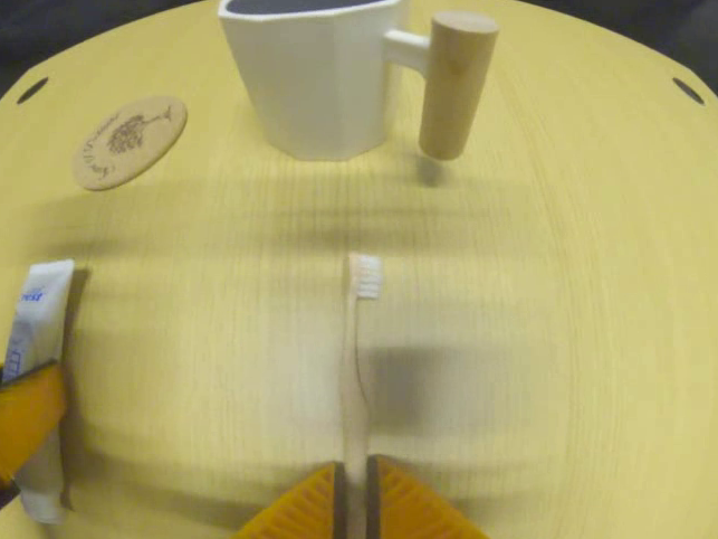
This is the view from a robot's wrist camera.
Query: Please tell me the depth of the wooden handle located at (x=455, y=84) as seen from the camera. Measure in centimetres. Round it.
Result: 11 cm from the camera.
Query: Check whether the distance from the camera to the pale toothbrush located at (x=355, y=409) is below 30 cm. (Y/N)
Result: Y
Query: What's the depth to the white cup located at (x=318, y=62) (centimetres)? Round it.
Result: The white cup located at (x=318, y=62) sits about 12 cm away.
Query: i need the depth for the round cork coaster located at (x=130, y=142)
Measure in centimetres. Round it.
Result: Somewhere near 20 cm.
Query: Point (x=76, y=476) is how far from the camera (centimetres)? Round it.
Result: Maybe 12 cm.
